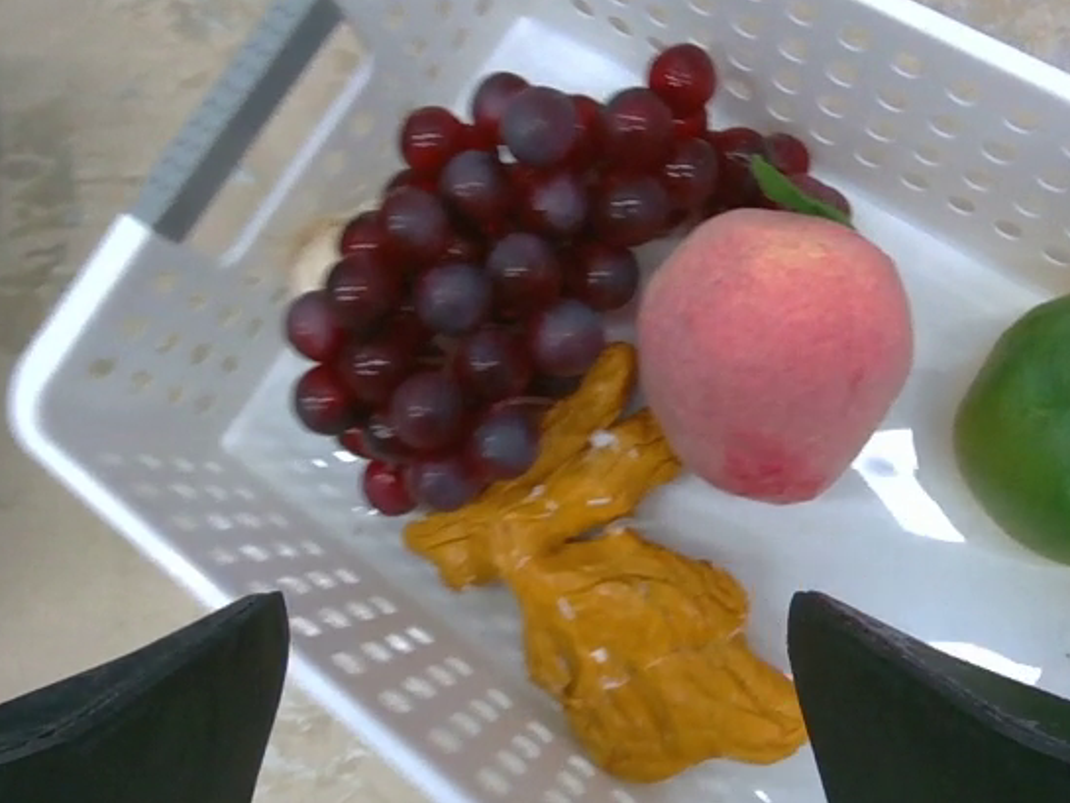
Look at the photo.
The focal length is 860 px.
Could you tell me the width of the peach?
A) 2.6 inches B) 5.4 inches C) 3.8 inches
A
Checking: how far is the peach from my camera right now?
A) 12.7 inches B) 7.9 inches
B
